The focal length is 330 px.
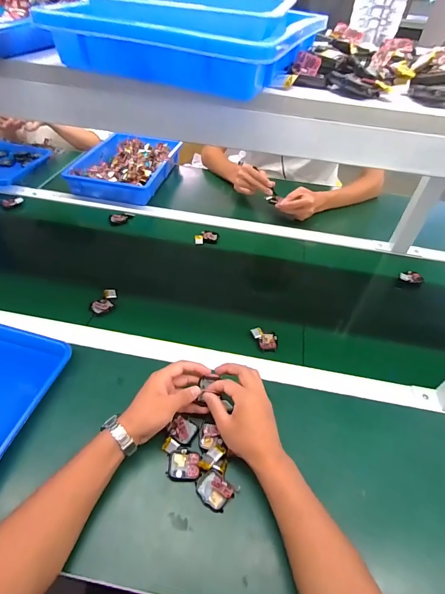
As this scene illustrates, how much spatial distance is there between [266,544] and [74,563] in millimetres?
225

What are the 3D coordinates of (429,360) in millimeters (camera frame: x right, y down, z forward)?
(626, 190, 1002)

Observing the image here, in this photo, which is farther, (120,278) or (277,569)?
(120,278)

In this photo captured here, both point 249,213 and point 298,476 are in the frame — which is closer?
point 298,476

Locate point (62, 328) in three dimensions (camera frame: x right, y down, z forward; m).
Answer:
(-0.390, 0.077, 0.810)

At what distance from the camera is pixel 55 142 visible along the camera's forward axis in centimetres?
116.7

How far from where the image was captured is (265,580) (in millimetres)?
384

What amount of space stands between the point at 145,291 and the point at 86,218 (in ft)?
1.16

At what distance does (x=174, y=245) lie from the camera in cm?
130.4

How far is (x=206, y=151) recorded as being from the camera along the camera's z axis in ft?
3.51

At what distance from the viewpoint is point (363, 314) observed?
114.6 centimetres

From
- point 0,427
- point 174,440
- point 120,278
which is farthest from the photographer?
point 120,278

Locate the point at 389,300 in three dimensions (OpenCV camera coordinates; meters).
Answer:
(0.538, 0.010, 1.072)

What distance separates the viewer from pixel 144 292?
1.33 meters

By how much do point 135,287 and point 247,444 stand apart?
3.262 ft

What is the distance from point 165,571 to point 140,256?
1.05 metres

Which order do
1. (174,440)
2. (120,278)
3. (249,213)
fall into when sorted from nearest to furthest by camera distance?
(174,440), (249,213), (120,278)

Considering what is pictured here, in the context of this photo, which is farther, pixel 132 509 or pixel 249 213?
pixel 249 213

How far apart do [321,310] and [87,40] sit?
44.09 inches

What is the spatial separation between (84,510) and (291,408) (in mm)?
329

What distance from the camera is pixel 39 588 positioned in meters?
0.35

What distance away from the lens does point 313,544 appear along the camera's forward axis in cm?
35.1

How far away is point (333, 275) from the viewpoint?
1.22 m
